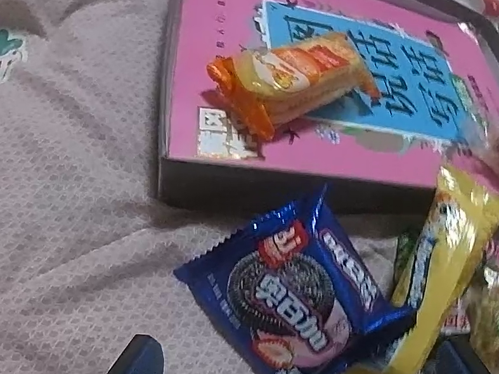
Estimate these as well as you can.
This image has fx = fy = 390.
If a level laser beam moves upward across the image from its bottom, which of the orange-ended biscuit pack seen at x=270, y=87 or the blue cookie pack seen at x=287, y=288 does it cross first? the blue cookie pack
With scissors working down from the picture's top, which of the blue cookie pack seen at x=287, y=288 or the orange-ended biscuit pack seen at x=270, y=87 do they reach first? the orange-ended biscuit pack
